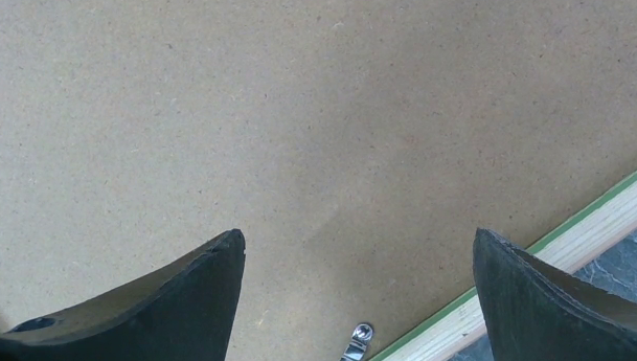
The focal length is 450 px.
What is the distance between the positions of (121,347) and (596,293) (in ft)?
0.292

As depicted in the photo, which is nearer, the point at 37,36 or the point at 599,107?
the point at 599,107

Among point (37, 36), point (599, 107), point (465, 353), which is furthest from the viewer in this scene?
point (37, 36)

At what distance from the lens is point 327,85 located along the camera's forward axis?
0.628 feet

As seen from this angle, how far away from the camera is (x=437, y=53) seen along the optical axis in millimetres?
181

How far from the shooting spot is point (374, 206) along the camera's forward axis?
0.189 meters

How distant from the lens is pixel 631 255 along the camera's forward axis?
178mm

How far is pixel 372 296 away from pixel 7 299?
0.175 metres

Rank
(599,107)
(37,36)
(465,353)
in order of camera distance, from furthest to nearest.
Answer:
(37,36)
(465,353)
(599,107)

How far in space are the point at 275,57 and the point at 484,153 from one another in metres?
0.097

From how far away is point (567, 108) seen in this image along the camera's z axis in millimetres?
171

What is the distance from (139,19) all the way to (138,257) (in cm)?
10.6

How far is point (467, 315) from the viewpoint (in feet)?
0.553

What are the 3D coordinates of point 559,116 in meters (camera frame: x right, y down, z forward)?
(0.096, -0.025, 0.172)

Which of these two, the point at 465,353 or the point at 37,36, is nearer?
the point at 465,353

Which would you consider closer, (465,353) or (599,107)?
(599,107)

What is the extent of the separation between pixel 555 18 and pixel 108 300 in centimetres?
17.9

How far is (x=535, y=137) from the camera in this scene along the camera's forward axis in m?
0.174

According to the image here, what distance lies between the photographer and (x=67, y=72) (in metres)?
0.215

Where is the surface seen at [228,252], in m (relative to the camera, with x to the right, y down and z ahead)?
(-0.026, 0.021, 0.134)

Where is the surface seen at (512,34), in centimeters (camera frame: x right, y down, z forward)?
(7.8, -5.9, 17.5)

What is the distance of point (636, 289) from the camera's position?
17.8 cm

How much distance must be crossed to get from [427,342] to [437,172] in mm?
68
